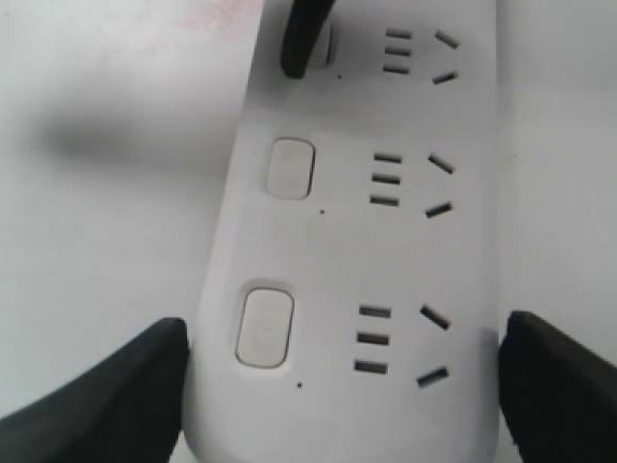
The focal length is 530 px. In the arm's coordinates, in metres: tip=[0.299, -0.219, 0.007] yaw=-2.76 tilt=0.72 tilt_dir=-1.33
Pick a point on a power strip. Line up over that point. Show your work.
Power strip: pixel (353, 259)
Going straight down, the gripper lands at: (347, 374)
Offset right in the picture ≈ 0.001 m
Offset up in the picture ≈ 0.024 m
Picture right, in the arm's axes = (cos(yaw), sin(yaw)) = (cos(-2.76), sin(-2.76)) = (-0.928, -0.372)
Picture up, in the arm's axes = (-sin(yaw), cos(yaw)) = (0.372, -0.928)
Move = offset right × picture right + offset up × picture up = 0.001 × (-0.928, -0.372) + 0.024 × (0.372, -0.928) = (0.008, -0.023) m
Goal = tip + move = (0.299, -0.219) + (0.008, -0.023) = (0.307, -0.242) m
Length of the move = √(0.008² + (-0.023)²) = 0.024 m
Lined up before moving (within 0.02 m)? 0.024 ≥ 0.02, so no
